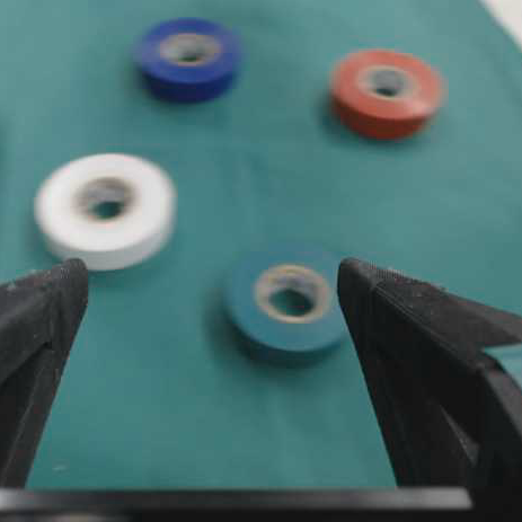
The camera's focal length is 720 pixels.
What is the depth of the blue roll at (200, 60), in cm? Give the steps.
True size ≈ 7.3 cm
Edge pixels: (135, 60), (239, 60)
Size in pixels = 239 − 135 = 104 px
Distance = focal length × true size ÷ size in pixels = 720 × 7.3 ÷ 104 = 50.5 cm
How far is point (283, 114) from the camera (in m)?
0.50
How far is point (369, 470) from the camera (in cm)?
34.4
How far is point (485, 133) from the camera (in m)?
0.50
